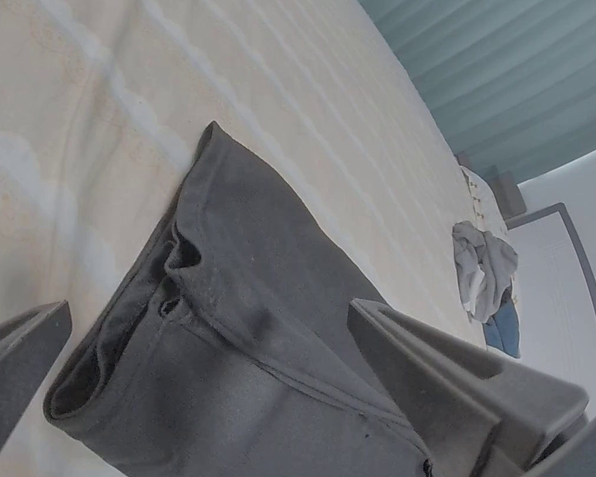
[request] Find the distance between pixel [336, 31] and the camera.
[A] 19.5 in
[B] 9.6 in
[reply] A
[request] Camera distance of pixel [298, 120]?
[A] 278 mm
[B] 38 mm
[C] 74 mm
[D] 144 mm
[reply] A
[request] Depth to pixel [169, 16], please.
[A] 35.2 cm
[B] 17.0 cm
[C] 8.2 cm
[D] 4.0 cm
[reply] B
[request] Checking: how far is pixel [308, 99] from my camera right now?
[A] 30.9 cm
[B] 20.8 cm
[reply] A
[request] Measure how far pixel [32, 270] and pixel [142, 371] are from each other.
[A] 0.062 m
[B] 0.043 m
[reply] A
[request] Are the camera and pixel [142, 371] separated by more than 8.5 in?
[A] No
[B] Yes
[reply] A
